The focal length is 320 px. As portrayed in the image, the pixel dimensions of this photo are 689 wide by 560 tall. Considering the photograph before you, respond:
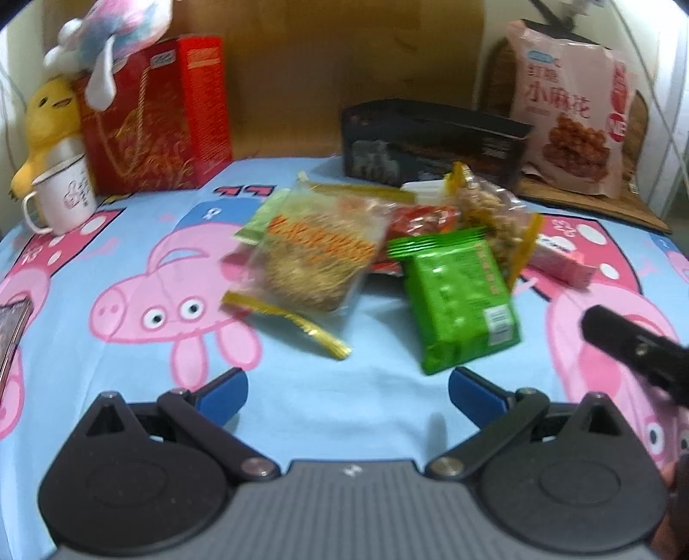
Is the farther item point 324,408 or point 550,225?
point 550,225

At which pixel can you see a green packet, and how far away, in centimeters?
(456, 297), 17.1 centimeters

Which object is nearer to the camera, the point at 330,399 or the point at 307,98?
the point at 330,399

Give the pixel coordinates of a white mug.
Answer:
(64, 196)

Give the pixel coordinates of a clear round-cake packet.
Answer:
[314,258]

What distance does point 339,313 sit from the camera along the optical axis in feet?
0.574

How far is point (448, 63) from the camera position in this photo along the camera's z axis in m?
0.340

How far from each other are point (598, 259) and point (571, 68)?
0.277m

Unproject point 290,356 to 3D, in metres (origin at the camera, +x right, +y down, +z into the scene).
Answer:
(-0.034, 0.034, 0.174)

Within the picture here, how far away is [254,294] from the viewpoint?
188 millimetres

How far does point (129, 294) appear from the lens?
0.206 m

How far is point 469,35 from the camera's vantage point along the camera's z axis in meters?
0.300

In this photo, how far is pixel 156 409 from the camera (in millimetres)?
82

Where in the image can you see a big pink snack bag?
(568, 116)

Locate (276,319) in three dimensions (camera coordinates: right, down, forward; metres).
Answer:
(-0.047, 0.014, 0.193)

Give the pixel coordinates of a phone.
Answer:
(10, 327)

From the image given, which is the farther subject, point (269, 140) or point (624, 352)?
point (269, 140)

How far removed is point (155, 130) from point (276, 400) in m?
0.348

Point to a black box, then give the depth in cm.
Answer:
(430, 146), 28.0 cm

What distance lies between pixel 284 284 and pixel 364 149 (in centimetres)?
21.5

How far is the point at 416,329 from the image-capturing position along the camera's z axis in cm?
18.8

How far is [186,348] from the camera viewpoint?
0.175m

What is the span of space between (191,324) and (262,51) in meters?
0.380
